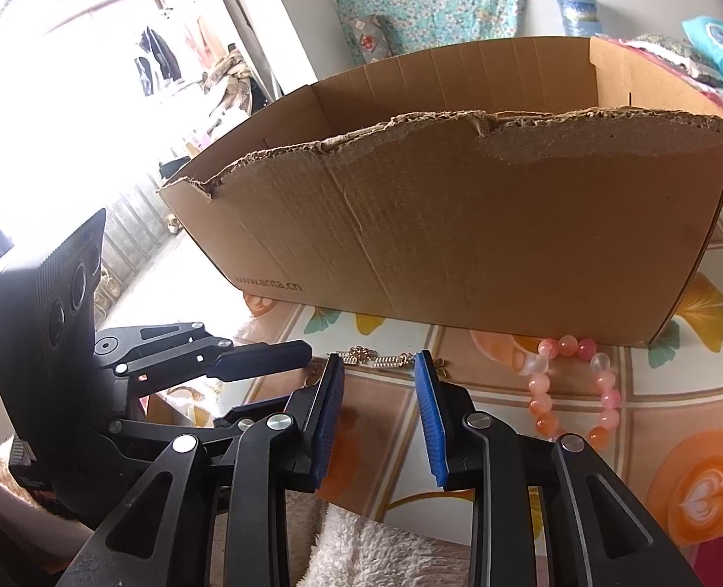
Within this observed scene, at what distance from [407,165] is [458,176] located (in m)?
0.016

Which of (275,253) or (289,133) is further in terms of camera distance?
(289,133)

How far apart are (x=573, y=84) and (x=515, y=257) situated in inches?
8.57

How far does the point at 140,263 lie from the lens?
6.413 ft

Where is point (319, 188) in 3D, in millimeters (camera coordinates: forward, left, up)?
(111, 16, 39)

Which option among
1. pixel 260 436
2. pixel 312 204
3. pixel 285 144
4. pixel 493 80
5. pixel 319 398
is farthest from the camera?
pixel 285 144

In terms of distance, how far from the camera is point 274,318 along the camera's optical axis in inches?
8.27

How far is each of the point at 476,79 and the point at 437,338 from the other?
0.230 metres

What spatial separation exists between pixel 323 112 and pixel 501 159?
0.295m

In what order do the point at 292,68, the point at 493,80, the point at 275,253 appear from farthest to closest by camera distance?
the point at 292,68 > the point at 493,80 > the point at 275,253

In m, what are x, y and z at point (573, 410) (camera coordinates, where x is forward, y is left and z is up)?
(0.101, -0.088, -0.050)

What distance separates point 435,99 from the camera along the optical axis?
0.808ft

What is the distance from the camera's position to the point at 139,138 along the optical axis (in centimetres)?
173.1

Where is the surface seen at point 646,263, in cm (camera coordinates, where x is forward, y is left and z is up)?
(7.2, -9.6, 1.0)

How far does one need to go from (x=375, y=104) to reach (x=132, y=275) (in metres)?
2.390

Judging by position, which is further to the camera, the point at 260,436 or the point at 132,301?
the point at 132,301

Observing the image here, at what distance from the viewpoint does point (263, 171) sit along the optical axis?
0.115 meters

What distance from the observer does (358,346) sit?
6.61 inches

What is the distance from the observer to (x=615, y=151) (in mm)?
54

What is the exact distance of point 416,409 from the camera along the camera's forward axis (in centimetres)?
13.3

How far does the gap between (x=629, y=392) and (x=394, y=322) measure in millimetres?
128

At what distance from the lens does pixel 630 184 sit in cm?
5.8

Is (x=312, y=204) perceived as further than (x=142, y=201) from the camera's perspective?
No
